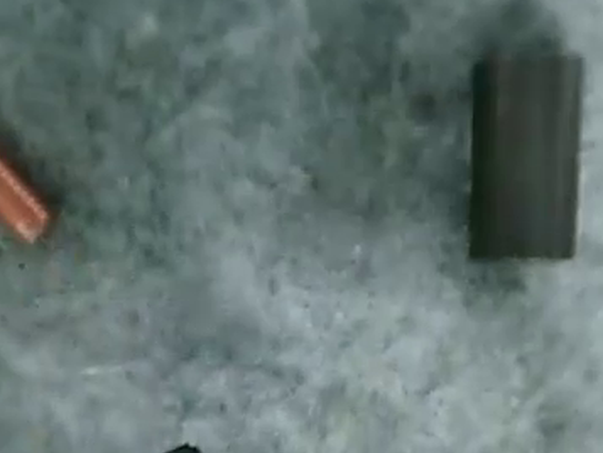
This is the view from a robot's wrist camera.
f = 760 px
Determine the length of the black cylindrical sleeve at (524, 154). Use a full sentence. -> The span of the black cylindrical sleeve at (524, 154) along its longest direction is 33 mm.
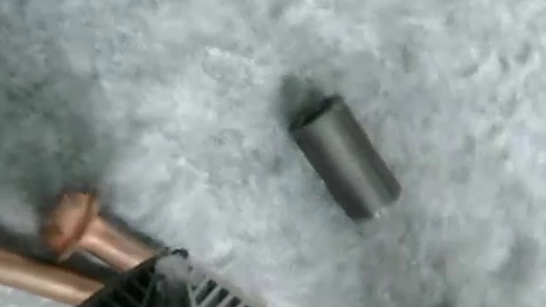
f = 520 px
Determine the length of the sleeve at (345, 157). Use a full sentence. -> The span of the sleeve at (345, 157) along its longest direction is 39 mm.
